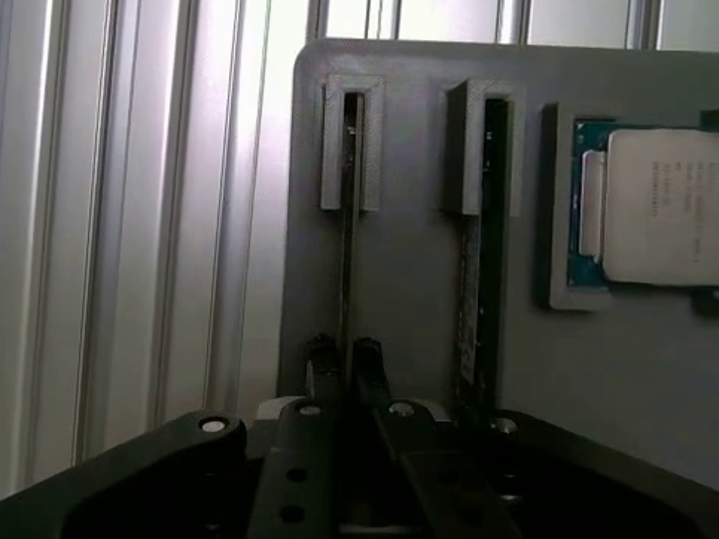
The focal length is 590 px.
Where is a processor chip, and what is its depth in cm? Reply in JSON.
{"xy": [673, 225], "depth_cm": 15.6}
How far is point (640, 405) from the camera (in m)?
0.17
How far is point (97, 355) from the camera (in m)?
0.18
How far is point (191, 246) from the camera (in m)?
0.18
